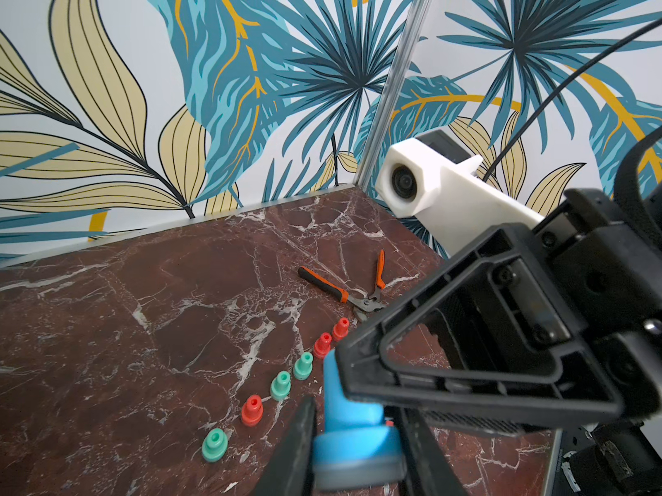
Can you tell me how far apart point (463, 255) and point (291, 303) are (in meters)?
0.438

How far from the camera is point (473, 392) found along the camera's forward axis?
0.081 m

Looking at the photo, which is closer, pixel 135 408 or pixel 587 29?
pixel 135 408

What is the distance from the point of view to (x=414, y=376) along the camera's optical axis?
8.2cm

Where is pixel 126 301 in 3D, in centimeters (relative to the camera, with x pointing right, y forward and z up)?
(-29.8, 43.8, -7.3)

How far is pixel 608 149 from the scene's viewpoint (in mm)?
490

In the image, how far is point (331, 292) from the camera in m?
0.539

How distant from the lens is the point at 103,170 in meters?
0.470

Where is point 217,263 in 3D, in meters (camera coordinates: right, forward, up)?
(-0.206, 0.530, -0.026)

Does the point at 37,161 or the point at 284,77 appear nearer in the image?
the point at 37,161

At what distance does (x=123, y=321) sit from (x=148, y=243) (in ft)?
0.499

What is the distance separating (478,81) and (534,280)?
2.326 feet

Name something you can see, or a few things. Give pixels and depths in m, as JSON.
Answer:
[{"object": "blue stamp", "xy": [351, 412], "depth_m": 0.079}]

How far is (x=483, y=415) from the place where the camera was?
0.081 meters

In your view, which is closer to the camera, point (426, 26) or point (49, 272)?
point (49, 272)

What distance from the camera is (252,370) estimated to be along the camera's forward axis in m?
0.410

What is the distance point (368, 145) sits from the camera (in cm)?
87.6

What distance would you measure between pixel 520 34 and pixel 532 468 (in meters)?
0.754
